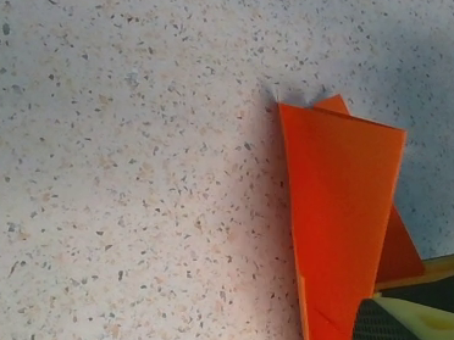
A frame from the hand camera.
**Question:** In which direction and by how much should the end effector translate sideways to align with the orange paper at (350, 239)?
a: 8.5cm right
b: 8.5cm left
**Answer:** a

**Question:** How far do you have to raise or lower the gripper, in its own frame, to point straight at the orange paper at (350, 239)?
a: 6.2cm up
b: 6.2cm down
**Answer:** b

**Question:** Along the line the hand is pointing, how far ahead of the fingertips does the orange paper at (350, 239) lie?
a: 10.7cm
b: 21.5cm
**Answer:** a

